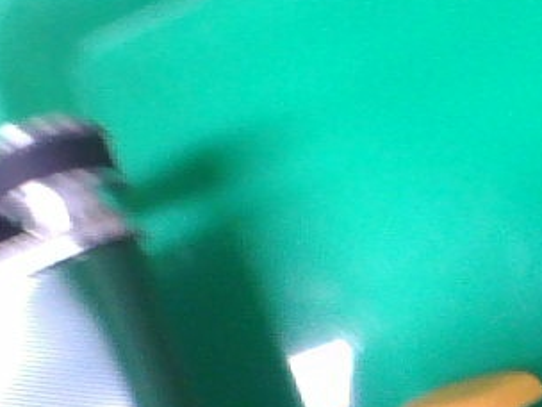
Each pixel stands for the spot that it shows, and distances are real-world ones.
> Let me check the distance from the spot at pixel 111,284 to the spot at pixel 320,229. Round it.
0.07 metres
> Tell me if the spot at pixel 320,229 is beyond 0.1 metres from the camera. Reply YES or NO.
YES
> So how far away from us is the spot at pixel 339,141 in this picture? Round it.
0.25 metres
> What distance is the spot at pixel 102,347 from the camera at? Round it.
0.19 metres
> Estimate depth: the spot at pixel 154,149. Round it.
0.26 metres
